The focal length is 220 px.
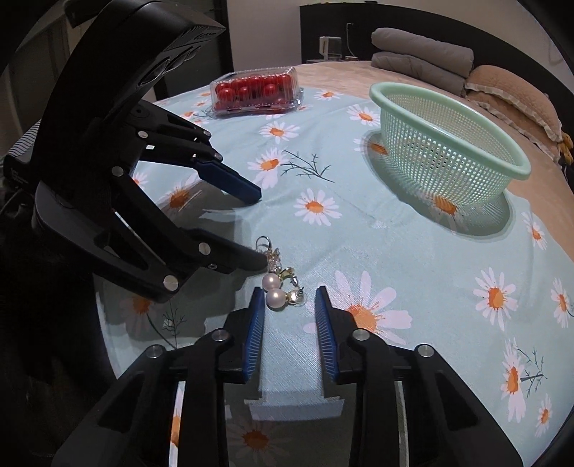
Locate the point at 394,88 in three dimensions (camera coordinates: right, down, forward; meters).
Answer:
(0.142, -0.197, 0.214)

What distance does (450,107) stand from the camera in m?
0.212

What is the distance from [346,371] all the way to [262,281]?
8.2cm

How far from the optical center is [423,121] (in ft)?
0.421

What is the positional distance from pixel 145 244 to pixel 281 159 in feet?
0.544

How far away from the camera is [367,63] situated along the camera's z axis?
3.318 feet

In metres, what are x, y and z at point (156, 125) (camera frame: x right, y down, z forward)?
(-0.087, -0.076, 0.115)

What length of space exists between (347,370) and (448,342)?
9.2cm

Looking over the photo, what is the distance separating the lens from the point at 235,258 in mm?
124

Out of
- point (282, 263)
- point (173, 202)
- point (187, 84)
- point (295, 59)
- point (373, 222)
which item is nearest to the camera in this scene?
point (282, 263)

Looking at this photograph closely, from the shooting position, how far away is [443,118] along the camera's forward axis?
0.755 ft

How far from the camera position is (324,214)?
0.173m

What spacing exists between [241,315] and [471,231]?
0.681ft

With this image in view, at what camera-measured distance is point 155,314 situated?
5.12 inches

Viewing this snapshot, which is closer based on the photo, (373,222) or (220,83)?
(373,222)

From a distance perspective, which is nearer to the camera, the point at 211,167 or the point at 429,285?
the point at 429,285

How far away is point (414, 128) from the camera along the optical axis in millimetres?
137
